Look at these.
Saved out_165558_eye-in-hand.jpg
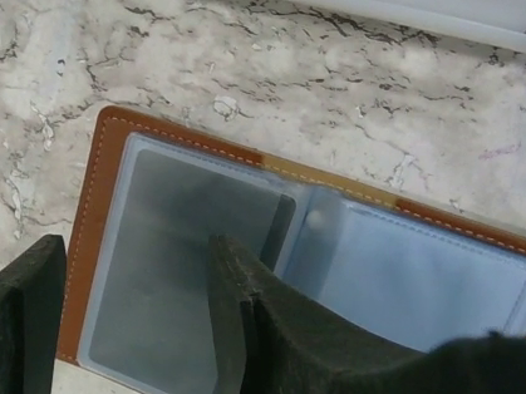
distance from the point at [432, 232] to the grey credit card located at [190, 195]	76 millimeters
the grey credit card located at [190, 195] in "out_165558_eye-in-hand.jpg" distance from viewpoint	185 millimeters
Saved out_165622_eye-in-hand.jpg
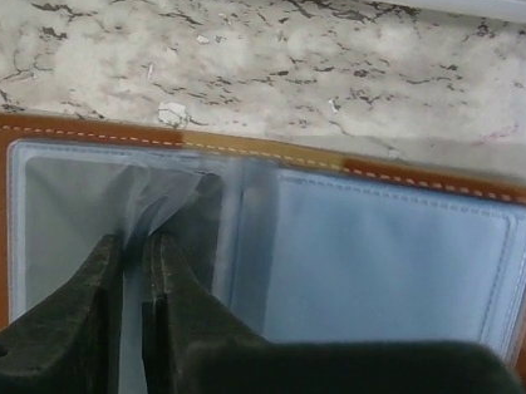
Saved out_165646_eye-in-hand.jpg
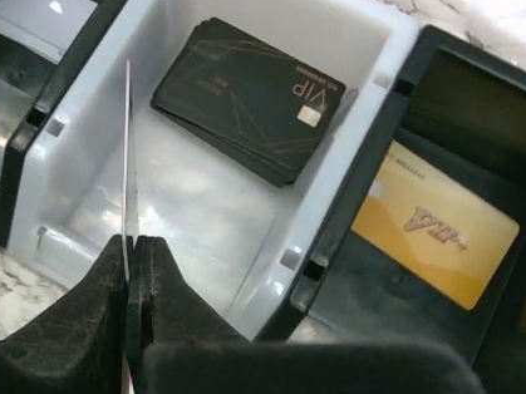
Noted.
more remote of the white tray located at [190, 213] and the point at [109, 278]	The white tray located at [190, 213]
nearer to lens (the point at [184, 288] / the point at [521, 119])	The point at [184, 288]
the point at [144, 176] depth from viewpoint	296 millimeters
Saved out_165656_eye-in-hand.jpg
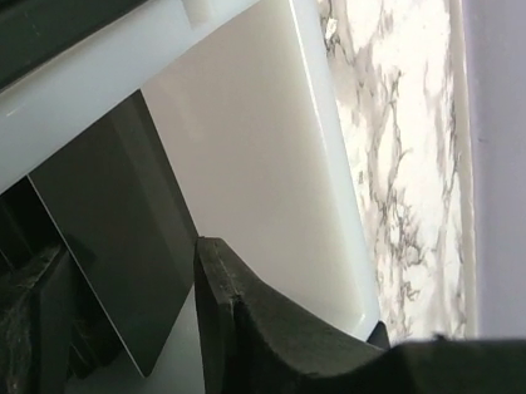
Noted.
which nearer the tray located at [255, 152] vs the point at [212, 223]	The tray located at [255, 152]
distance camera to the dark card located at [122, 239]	157 millimeters
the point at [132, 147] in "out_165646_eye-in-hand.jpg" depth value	296 millimeters
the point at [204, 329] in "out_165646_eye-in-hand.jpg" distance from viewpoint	85 millimeters
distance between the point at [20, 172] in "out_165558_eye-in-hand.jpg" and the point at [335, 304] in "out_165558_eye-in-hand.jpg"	123 millimeters
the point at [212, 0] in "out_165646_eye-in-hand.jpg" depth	287 millimeters
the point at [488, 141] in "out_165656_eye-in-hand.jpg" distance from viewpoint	475 millimeters
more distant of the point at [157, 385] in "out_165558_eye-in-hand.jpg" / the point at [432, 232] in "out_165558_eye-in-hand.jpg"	The point at [157, 385] in "out_165558_eye-in-hand.jpg"
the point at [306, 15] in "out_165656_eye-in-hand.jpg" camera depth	121 millimeters
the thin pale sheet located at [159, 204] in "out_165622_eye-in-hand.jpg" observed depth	147 millimeters
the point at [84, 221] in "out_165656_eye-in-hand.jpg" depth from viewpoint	145 millimeters
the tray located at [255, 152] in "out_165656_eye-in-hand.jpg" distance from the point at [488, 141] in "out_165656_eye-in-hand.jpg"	375 millimeters
